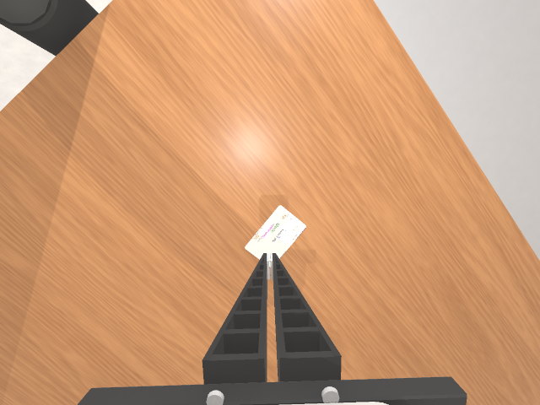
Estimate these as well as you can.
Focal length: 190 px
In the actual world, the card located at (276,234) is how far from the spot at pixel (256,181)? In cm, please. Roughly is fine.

Around 8 centimeters.

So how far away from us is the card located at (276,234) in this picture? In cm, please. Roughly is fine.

29 centimeters.

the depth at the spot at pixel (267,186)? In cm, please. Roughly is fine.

It's 28 centimeters away.

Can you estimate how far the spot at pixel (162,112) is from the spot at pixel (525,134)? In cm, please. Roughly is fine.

Somewhere around 190 centimeters.

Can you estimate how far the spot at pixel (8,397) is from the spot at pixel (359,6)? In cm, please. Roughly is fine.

Around 79 centimeters.

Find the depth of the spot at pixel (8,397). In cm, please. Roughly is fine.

31 centimeters, roughly.

